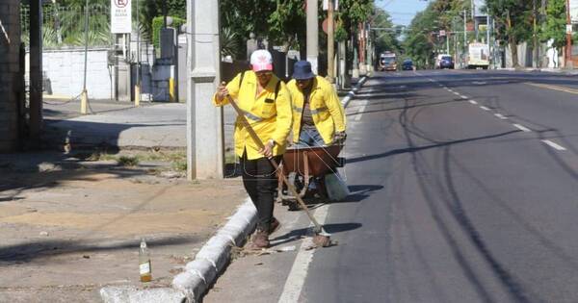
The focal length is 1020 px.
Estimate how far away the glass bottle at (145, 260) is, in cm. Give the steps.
Edge pixels: (142, 239), (146, 282)
Physical size: about 30.8 cm
Apparent size = sqrt((146 - 142)^2 + (282 - 239)^2) = 43 px
Depth = focal length * physical size / apparent size = 1020 * 30.8 / 43 = 730.6 cm
